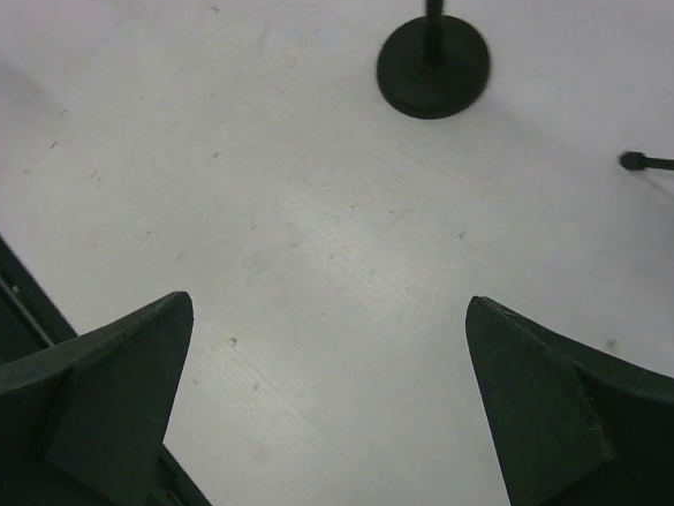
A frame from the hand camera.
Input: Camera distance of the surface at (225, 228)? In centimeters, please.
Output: approximately 43.9 cm
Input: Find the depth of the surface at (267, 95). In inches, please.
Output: approximately 18.5 in
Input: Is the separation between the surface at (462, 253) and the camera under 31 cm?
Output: no
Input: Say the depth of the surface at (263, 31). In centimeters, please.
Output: approximately 49.0 cm
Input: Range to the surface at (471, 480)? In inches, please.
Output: approximately 13.7 in
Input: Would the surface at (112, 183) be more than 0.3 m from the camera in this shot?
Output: yes
